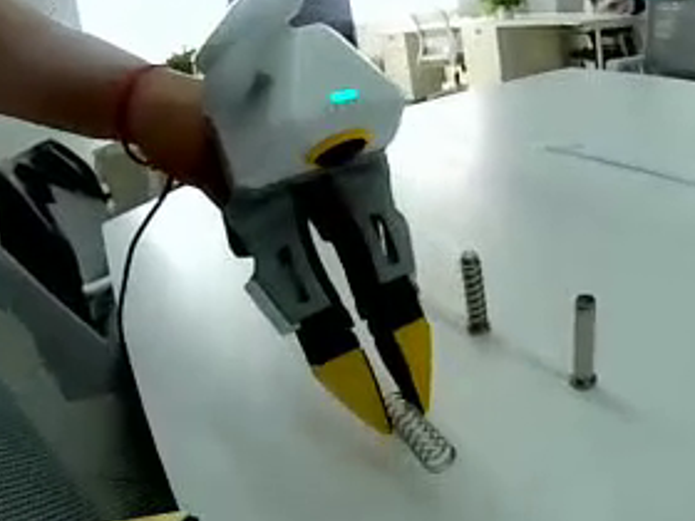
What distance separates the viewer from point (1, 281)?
35.4cm

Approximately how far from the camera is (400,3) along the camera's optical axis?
4.66 meters

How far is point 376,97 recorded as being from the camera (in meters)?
0.19

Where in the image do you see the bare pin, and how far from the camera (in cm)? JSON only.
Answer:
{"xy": [582, 338], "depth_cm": 26.4}

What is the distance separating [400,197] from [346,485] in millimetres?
401

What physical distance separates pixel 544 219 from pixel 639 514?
1.083 feet

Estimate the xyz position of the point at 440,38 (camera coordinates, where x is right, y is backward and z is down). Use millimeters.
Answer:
(765, -4294, -1966)

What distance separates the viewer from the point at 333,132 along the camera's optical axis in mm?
192

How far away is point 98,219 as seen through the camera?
4.390ft

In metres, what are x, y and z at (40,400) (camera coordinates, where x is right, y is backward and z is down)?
(-0.216, -0.312, 0.092)

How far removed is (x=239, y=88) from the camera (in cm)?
18.6

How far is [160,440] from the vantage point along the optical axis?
1.061ft

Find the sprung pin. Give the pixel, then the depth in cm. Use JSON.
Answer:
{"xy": [475, 291], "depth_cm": 33.4}

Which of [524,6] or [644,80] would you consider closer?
[644,80]

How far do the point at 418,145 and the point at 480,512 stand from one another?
637mm

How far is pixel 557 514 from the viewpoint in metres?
0.21

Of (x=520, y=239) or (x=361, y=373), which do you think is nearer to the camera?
(x=361, y=373)

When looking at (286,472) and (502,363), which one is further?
(502,363)

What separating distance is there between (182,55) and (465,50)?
7.321 ft
